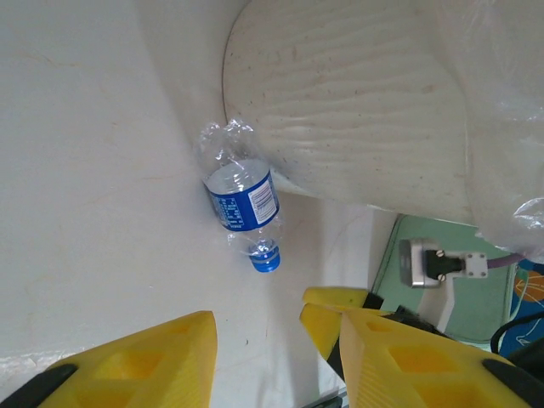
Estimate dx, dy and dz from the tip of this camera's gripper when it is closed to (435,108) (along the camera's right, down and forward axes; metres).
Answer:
(0.094, -0.091, 0.101)

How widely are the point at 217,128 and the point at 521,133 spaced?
0.230m

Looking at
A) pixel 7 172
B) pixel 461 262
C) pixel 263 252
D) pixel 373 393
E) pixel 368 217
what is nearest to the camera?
pixel 373 393

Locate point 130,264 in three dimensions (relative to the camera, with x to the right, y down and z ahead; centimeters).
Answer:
(-10.9, 4.7, 25.5)

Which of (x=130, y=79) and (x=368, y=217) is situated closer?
(x=130, y=79)

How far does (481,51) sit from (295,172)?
0.561 feet

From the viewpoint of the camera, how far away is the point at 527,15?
5.89 inches

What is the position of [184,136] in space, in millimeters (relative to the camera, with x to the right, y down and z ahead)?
(-75, -57, 282)

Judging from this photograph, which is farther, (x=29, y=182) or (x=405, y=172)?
(x=405, y=172)

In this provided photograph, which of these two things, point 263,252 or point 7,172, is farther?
point 263,252

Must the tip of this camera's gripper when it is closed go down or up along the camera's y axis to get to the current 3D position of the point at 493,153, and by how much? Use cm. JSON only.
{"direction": "up", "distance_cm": 6.3}

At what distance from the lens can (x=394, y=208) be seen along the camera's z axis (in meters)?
0.281

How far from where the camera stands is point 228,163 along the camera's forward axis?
321 mm

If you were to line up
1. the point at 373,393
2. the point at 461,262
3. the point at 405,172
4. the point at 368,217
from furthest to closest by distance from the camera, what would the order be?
the point at 368,217
the point at 461,262
the point at 405,172
the point at 373,393

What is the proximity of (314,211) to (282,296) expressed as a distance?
0.408 feet

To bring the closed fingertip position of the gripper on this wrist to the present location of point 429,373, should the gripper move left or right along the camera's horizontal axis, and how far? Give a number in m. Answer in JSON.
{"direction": "right", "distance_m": 0.027}

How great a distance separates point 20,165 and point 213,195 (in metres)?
0.136

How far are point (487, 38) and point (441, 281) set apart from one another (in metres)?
0.178

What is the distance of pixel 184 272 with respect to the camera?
29.7cm

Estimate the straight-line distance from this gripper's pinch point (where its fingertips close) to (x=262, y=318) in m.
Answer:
0.319

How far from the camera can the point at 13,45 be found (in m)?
0.186

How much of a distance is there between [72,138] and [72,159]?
14 mm

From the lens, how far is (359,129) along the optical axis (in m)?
0.233

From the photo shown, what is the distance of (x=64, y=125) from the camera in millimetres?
210

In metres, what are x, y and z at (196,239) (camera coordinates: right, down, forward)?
(-0.069, 0.033, 0.304)

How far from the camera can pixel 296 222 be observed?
433mm

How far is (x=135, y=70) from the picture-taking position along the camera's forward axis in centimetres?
24.3
